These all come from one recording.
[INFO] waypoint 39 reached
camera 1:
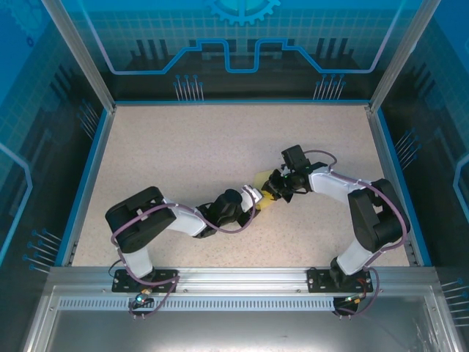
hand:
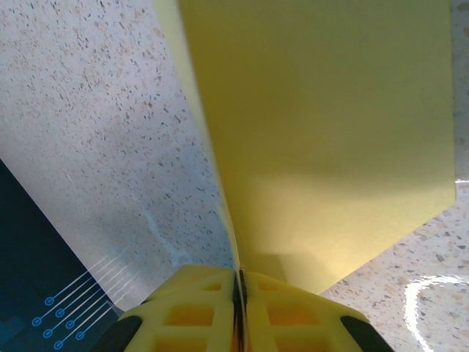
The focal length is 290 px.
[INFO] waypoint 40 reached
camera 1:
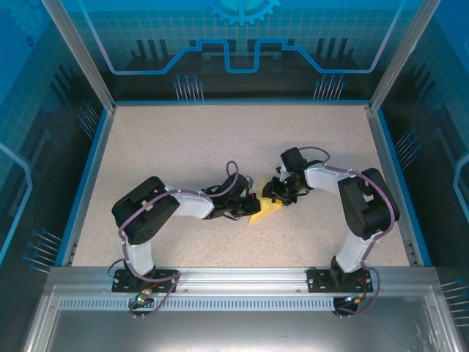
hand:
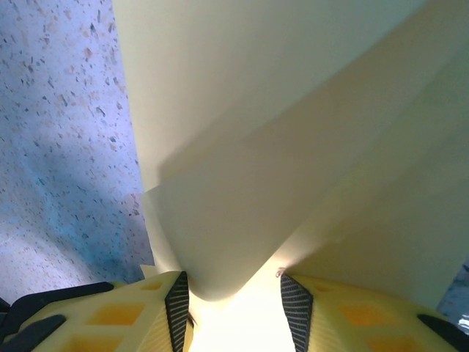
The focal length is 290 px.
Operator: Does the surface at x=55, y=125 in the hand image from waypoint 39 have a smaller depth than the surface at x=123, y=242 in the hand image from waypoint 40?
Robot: no
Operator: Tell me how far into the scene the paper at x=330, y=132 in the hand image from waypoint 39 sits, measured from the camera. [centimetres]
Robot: 9.2 cm
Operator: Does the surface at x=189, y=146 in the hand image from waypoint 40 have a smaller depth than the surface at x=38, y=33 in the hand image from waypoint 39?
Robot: yes
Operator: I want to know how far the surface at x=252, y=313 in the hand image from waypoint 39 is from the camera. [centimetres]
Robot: 6.4 cm
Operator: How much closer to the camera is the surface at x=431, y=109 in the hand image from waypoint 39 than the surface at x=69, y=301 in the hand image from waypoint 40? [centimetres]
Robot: 4.7 cm
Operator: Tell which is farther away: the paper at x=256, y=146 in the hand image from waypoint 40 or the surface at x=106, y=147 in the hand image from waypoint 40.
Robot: the surface at x=106, y=147 in the hand image from waypoint 40
